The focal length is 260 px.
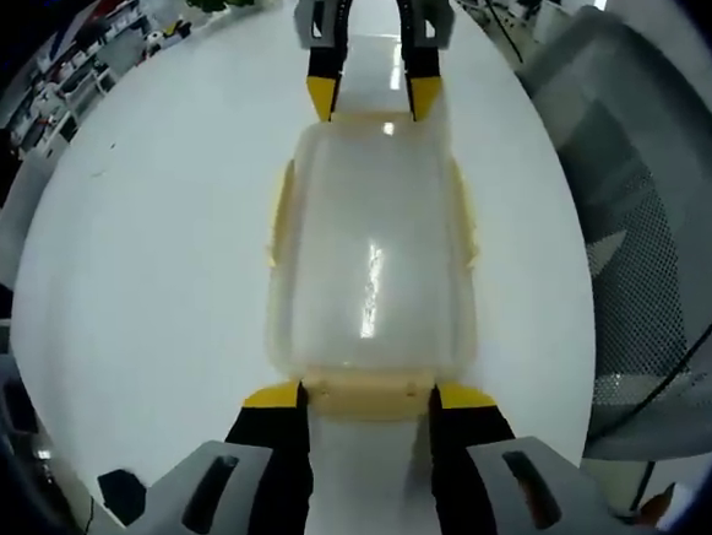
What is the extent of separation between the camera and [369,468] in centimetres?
11.4

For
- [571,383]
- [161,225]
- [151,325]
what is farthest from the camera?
[161,225]

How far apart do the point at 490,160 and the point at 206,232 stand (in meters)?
0.226

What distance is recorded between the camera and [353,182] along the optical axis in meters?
0.161

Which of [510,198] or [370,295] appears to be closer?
[370,295]

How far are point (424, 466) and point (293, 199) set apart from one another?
180 mm

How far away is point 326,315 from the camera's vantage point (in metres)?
0.137

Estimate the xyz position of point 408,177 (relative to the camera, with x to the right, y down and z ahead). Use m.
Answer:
(0.034, -0.058, 0.159)

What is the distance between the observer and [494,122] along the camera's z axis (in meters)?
0.189

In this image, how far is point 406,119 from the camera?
0.599 feet

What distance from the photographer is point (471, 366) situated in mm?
129

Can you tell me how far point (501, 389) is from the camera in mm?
122

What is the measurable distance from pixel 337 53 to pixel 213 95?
0.219 metres

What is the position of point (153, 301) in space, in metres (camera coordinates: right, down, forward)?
(-0.157, 0.027, 0.156)

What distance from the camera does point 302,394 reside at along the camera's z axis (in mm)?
98

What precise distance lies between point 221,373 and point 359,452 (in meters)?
0.095

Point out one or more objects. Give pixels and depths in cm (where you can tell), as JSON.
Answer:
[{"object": "white worktop", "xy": [155, 249], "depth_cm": 17.0}, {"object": "mesh chair", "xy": [657, 249]}, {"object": "container", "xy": [373, 255], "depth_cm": 14.4}]

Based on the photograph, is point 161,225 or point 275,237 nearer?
point 275,237
